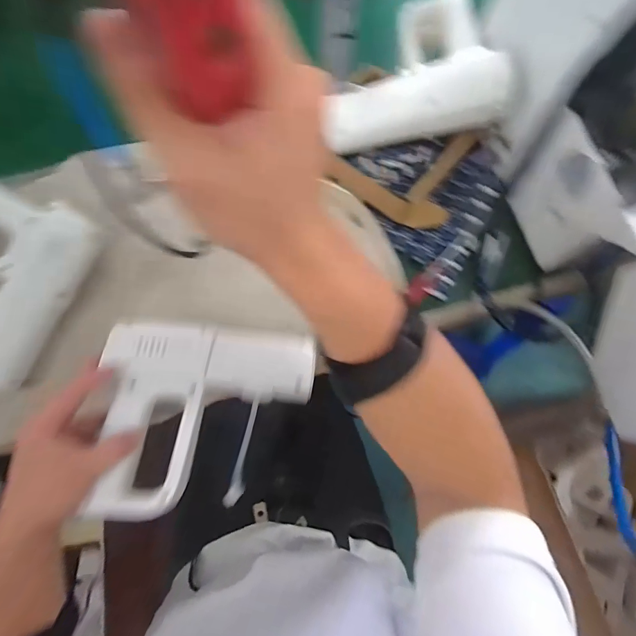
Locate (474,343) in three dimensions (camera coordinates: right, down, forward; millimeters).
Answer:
(440, 73, 1138)

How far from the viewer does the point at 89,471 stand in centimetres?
36.5

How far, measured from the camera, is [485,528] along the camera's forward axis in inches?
9.80

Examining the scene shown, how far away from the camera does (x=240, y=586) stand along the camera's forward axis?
461 millimetres

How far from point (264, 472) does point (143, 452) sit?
226mm

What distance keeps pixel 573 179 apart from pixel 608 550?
38.37 inches

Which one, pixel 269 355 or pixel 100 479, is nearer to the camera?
pixel 100 479

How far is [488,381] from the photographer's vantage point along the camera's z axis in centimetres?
114.6

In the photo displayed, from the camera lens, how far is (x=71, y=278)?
47.7 centimetres

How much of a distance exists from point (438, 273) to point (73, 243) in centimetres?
44.0

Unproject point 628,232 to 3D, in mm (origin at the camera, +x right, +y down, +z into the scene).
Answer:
(287, -79, 374)

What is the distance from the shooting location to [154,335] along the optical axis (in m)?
0.412

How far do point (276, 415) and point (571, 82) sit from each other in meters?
0.549

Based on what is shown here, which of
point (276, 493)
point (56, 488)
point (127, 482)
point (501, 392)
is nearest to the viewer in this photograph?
point (56, 488)

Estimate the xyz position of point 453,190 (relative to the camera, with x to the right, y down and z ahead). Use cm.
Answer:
(18.0, -16.9, 53.6)

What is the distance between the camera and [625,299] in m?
0.402

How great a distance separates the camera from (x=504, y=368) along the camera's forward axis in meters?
1.100

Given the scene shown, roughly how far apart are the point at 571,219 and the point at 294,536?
1.618ft

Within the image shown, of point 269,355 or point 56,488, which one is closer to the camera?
point 56,488

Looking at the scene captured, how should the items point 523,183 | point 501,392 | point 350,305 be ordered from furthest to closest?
point 501,392
point 523,183
point 350,305

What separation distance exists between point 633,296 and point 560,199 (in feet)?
0.408

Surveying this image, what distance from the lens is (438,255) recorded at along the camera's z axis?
51.2 cm

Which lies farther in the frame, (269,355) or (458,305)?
(458,305)
